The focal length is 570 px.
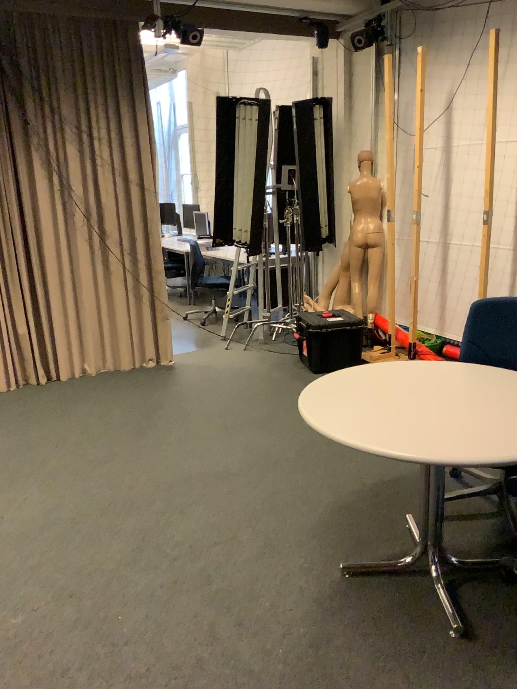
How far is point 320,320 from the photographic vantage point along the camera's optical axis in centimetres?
470

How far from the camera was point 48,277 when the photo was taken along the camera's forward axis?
4516 mm

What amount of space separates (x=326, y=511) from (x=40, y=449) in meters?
1.81

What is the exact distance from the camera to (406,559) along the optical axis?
2.28 meters

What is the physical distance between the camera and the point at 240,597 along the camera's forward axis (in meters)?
2.16

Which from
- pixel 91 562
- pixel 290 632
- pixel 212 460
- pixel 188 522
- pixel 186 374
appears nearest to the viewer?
pixel 290 632

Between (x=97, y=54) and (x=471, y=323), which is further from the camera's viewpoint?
(x=97, y=54)

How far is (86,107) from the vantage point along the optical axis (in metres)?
4.39

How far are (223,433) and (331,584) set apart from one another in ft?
5.00

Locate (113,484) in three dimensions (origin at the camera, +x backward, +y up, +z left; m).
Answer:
(-3.01, -0.78, 0.76)

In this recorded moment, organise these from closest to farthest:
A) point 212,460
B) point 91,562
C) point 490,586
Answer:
point 490,586, point 91,562, point 212,460

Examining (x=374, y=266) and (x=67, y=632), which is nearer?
(x=67, y=632)

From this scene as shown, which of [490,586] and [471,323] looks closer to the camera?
[490,586]

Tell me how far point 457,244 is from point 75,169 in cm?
306

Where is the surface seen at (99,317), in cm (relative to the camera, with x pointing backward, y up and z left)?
(-479, 16, 132)

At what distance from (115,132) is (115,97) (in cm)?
26

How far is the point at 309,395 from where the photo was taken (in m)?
2.19

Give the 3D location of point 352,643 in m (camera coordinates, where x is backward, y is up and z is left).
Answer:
(-1.92, -1.03, -0.32)

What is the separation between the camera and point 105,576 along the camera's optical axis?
2303 mm

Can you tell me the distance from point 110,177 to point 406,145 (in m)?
2.39

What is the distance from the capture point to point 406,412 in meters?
1.98

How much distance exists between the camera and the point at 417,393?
2.15 meters

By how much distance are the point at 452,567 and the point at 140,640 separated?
1194 millimetres
